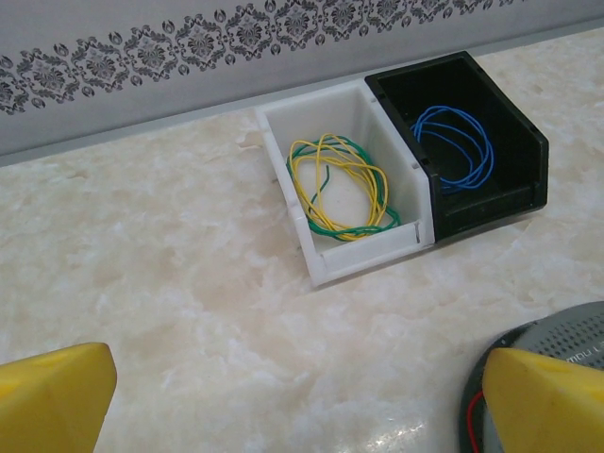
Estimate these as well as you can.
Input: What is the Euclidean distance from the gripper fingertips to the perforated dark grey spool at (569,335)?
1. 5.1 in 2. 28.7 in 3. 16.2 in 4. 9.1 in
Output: 4
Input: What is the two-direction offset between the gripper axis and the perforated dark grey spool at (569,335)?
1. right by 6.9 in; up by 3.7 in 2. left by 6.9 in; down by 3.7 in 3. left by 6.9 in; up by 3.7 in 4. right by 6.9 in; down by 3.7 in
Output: 4
